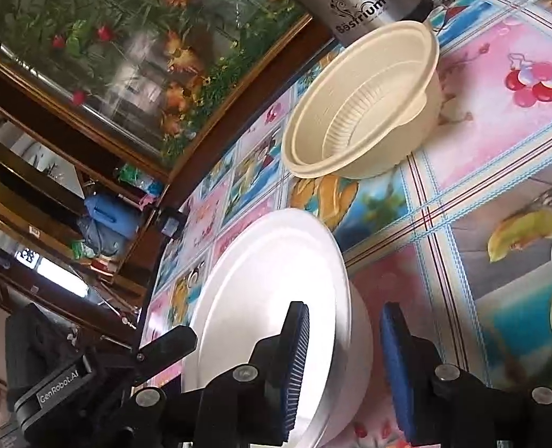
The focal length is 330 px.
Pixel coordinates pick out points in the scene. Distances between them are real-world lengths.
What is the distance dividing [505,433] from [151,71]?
4.849 feet

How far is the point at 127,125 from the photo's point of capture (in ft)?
4.701

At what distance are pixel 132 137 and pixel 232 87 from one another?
601 millimetres

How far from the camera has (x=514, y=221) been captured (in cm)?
11.8

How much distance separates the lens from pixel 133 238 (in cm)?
175.1

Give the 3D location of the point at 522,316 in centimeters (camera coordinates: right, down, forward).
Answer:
(9.4, 3.7, 9.7)

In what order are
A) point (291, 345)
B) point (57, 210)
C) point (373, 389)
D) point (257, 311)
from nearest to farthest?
point (291, 345), point (373, 389), point (257, 311), point (57, 210)

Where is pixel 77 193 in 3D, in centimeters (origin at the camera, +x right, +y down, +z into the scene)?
(-152.3, -22.6, 214.8)

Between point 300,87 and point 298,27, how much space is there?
714 mm

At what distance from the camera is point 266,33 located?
1.085 metres

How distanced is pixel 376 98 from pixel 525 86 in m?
0.139

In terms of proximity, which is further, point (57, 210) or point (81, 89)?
point (57, 210)

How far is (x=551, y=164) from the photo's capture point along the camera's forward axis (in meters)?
0.109

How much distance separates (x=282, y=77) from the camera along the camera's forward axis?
1141 mm

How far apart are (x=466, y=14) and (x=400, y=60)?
0.096m

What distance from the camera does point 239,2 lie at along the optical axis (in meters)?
1.013

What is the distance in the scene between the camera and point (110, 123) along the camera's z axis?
142.5 cm

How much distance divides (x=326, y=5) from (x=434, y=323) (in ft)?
1.045

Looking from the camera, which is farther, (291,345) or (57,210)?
(57,210)

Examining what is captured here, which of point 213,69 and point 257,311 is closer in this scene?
point 257,311

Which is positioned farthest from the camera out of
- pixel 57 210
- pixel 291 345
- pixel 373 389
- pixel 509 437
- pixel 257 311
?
pixel 57 210

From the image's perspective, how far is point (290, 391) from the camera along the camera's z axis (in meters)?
0.082

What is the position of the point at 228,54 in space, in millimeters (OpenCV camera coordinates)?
(-213, -667, 1173)
